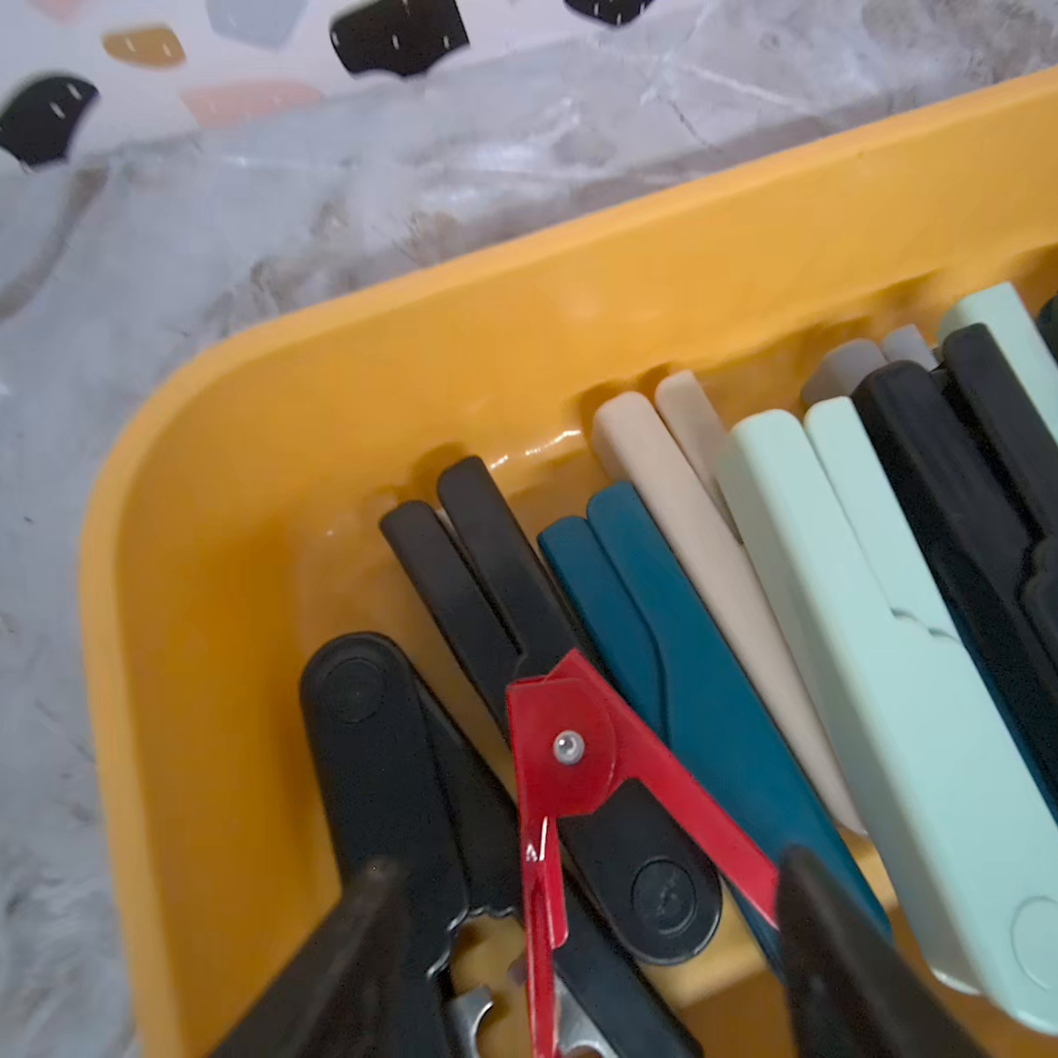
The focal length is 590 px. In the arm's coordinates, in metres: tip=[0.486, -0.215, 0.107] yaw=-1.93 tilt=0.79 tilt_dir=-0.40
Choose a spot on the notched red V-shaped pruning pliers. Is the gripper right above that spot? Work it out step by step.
Notched red V-shaped pruning pliers: at (584, 743)
Spot straight below the gripper: (570, 841)
Offset right in the picture ≈ 0.003 m
Offset up in the picture ≈ 0.021 m
Picture right, in the arm's axes = (cos(yaw), sin(yaw)) = (cos(-1.93), sin(-1.93)) = (-0.352, -0.936)
Picture up, in the arm's axes = (-sin(yaw), cos(yaw)) = (0.936, -0.352)
Move = offset right × picture right + offset up × picture up = 0.003 × (-0.352, -0.936) + 0.021 × (0.936, -0.352) = (0.019, -0.010) m
New position = tip + move = (0.486, -0.215) + (0.019, -0.010) = (0.505, -0.225) m
Distance to move = √(0.019² + (-0.010)²) = 0.021 m
Lined up (within 0.02 m)? 0.021 ≥ 0.02, so no
